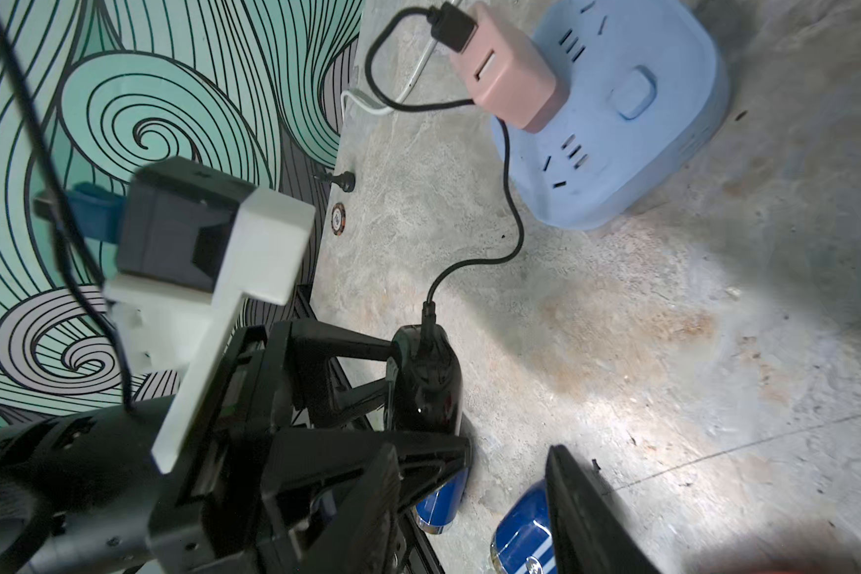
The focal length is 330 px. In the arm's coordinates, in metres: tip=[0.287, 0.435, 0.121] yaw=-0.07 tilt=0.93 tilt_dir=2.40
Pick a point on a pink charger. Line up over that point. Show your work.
Pink charger: pixel (515, 86)
Spot straight below the gripper: (623, 391)
Error right in the image ~ -0.015 m
Error up in the image ~ 0.128 m
Image right, in the arm's axes = (cos(yaw), sin(yaw)) = (cos(-0.07), sin(-0.07)) = (0.998, -0.070)
Image up, in the arm's axes = (-sin(yaw), cos(yaw)) = (0.070, 0.998)
Move = error right * image right + error up * image up = -0.015 * (0.998, -0.070) + 0.128 * (0.070, 0.998) = (-0.006, 0.129) m
Goal = tip + move = (0.287, 0.435) + (-0.006, 0.129) = (0.281, 0.564) m
Length of the move = sqrt((-0.006)**2 + 0.129**2) = 0.129 m
Lined up to begin with (within 0.02 m)? 0.129 >= 0.02, so no
